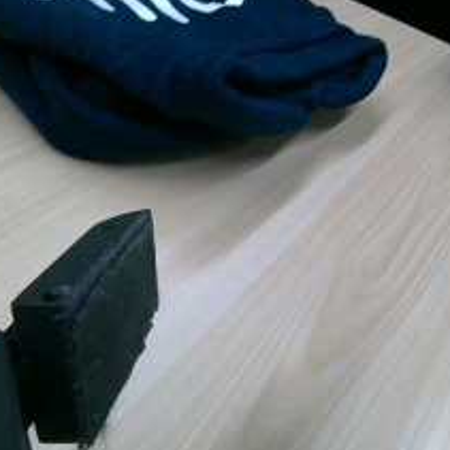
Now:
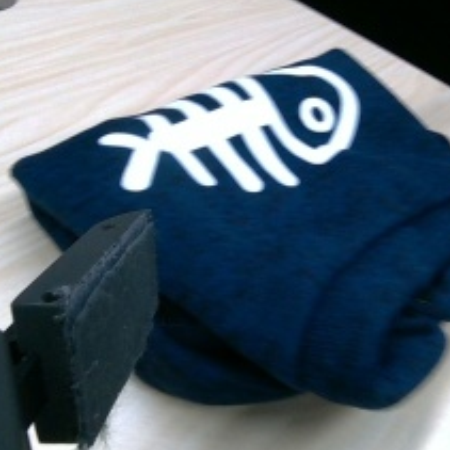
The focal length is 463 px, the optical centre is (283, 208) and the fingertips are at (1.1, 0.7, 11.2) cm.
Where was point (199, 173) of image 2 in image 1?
[102, 4]
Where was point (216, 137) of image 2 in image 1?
out of view
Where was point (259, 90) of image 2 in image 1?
out of view
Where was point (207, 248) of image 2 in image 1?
[110, 40]
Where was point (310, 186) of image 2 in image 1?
[198, 23]
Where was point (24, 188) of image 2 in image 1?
out of view
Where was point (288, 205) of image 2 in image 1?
[178, 31]
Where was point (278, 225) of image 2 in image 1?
[167, 37]
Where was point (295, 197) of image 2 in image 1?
[185, 27]
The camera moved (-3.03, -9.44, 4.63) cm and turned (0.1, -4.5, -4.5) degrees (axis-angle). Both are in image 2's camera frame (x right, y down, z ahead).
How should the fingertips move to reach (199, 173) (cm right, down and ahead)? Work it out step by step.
In image 1: (102, 4)
Lens distortion: small
Corrected for the turn = (102, 4) rotated by (-0.1, 4.5, 4.5) degrees = (159, -2)
Shift in y = -2 - 173 = -175 px
Pixels from centre = -2 - 208 = -210 px
Depth = (focal length · move down - pixels from centre · move ahead) / shift = (463 · (-9.44) - (-210) · 4.63) / (-175) = (-4370.72 - (-972.3)) / (-175) = -3398.42 / (-175) = 19.4 cm
Right of the camera = (x - centre x) · depth / focal length = (199 - 283) · 19.4 / 463 = -3.5 cm
Down from the camera = (y - centre y) · depth / focal length = (173 - 208) · 19.4 / 463 = -1.5 cm
Offset = (right, down, depth) - fingertips = (-3.5, -1.5, 19.4) - (1.1, 0.7, 11.2) = (-4.6, -2.2, 8.2) cm
Is that point where the fingertips would close? no
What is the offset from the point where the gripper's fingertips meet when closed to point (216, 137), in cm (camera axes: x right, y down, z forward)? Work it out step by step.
In image 1: out of view, so can't triangulate
Depth ≈ 20.8 cm
Right of the camera = (x - centre x) · depth / focal length = (216 - 283) · 20.8 / 463 = -3.0 cm
Down from the camera = (y - centre y) · depth / focal length = (137 - 208) · 20.8 / 463 = -3.2 cm
Offset = (right, down, depth) - fingertips = (-3.0, -3.2, 20.8) - (1.1, 0.7, 11.2) = (-4.1, -3.9, 9.6) cm
Is that point where the fingertips would close? no
